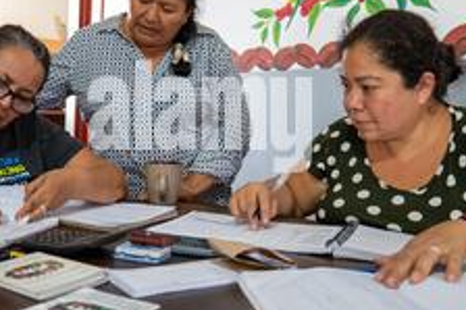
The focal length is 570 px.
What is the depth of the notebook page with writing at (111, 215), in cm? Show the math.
Opposite edges: (59, 218), (177, 212)
Physical span ≈ 24.6 cm
Apparent span = √((177 - 59)² + (218 - 212)²) = 118 px
Depth = focal length · physical span / apparent span = 570 · 24.6 / 118 = 118.8 cm
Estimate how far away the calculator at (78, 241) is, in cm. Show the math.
Opposite edges: (25, 238), (120, 238)
Physical span ≈ 14.9 cm
Apparent span = 120 - 25 = 95 px
Depth = focal length · physical span / apparent span = 570 · 14.9 / 95 = 89.4 cm
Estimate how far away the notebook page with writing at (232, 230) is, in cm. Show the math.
Opposite edges: (151, 226), (325, 246)
Physical span ≈ 32.4 cm
Apparent span = √((325 - 151)² + (246 - 226)²) = 175 px
Depth = focal length · physical span / apparent span = 570 · 32.4 / 175 = 105.5 cm
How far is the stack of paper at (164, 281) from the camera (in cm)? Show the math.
Opposite edges: (112, 285), (237, 271)
Physical span ≈ 16.1 cm
Apparent span = √((237 - 112)² + (285 - 271)²) = 126 px
Depth = focal length · physical span / apparent span = 570 · 16.1 / 126 = 72.8 cm
